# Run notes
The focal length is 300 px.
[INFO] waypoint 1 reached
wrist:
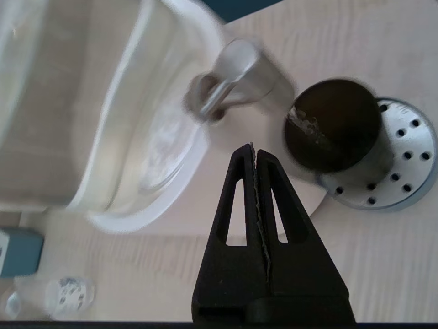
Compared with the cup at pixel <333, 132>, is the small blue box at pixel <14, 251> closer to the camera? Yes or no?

No

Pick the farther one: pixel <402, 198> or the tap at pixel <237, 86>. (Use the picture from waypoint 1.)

pixel <402, 198>

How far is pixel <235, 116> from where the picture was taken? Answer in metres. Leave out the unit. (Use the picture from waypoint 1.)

0.221

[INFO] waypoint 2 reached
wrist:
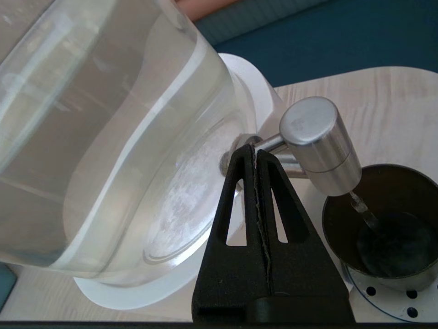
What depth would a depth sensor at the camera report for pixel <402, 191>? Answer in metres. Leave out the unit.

0.218

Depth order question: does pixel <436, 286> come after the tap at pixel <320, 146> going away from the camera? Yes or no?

Yes

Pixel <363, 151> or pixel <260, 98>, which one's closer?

pixel <260, 98>

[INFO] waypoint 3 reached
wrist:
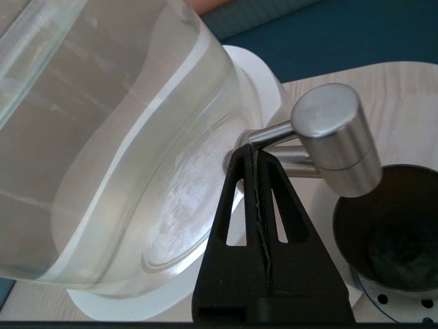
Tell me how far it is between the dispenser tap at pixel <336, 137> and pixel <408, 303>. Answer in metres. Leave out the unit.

0.215

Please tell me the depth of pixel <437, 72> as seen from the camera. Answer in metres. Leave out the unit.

0.356

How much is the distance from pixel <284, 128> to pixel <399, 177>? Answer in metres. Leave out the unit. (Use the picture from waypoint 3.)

0.130

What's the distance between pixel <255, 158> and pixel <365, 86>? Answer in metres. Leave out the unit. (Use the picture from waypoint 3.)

0.363

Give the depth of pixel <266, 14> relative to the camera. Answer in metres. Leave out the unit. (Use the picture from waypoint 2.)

1.069

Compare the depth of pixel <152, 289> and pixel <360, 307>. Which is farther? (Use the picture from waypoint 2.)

pixel <360, 307>

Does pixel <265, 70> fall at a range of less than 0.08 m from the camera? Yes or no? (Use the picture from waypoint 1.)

No

